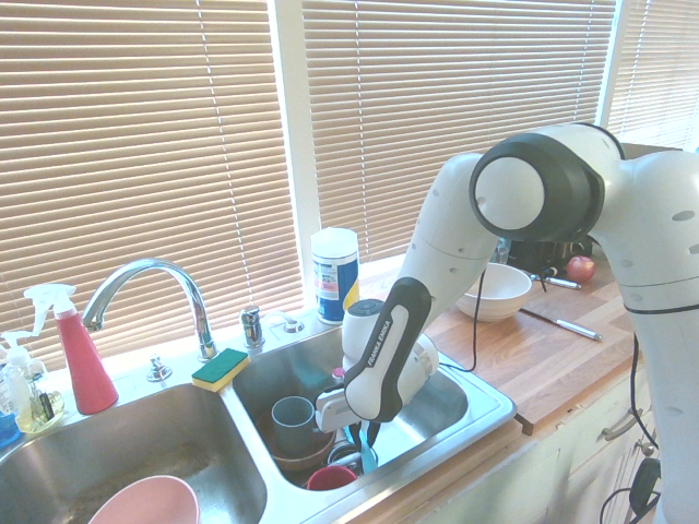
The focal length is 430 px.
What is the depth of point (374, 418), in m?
0.64
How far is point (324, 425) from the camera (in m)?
0.80
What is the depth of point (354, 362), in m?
0.76
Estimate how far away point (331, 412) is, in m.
0.79
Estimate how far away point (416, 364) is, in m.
0.68
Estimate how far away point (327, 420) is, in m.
0.80
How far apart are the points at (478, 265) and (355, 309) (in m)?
0.25
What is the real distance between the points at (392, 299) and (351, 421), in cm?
35.8
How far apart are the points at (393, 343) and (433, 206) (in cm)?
19.3
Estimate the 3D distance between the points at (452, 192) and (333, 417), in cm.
49.2
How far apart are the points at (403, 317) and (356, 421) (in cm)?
35.3
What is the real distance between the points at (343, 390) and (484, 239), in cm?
42.0
